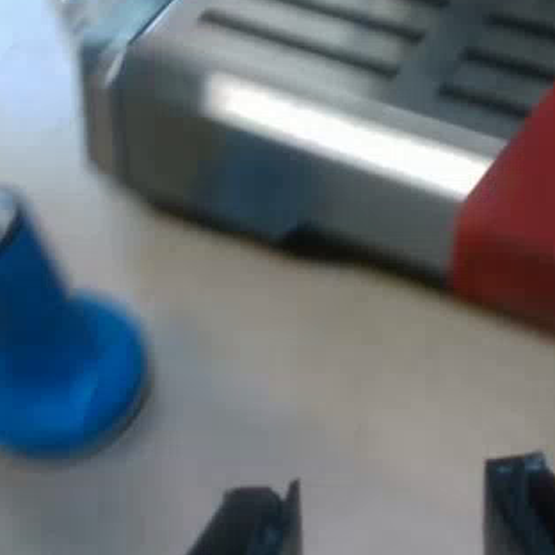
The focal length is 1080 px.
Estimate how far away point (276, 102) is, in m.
0.303
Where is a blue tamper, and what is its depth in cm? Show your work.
Pixel: (34, 335)
Opposite edges: (13, 192), (73, 452)
Size in pixels = sqrt((73 - 13)**2 + (452 - 192)**2) = 267 px
Real size ~ 7.4 cm
Distance = focal length * real size / size in pixels = 1080 * 7.4 / 267 = 29.9 cm
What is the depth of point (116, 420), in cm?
30.4
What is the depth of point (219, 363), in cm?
32.1
